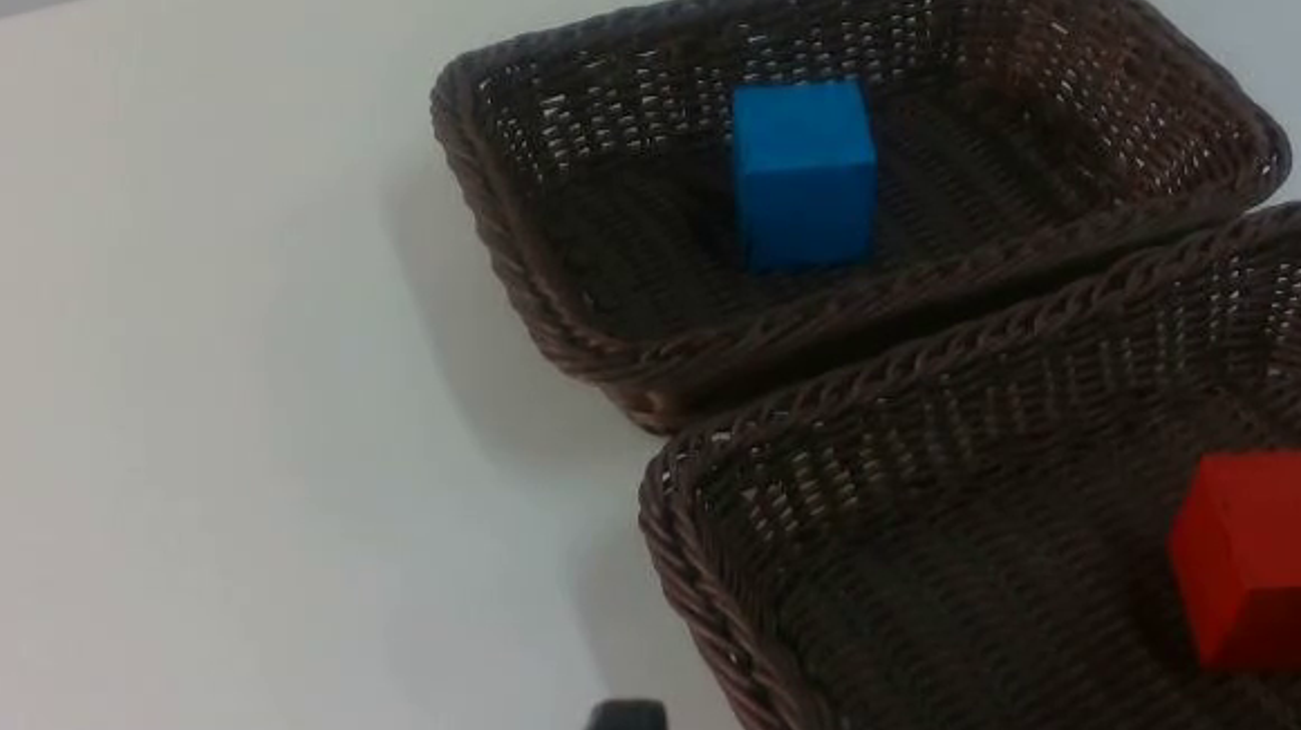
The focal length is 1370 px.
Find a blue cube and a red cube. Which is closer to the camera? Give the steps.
Blue cube: at (802, 173), depth ≈ 50.4 cm
Red cube: at (1290, 556), depth ≈ 40.0 cm
Comparison: 40.0 < 50.4
Closer to the camera: red cube
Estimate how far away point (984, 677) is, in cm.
43.2
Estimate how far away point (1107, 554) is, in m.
0.462
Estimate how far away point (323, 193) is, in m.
0.596
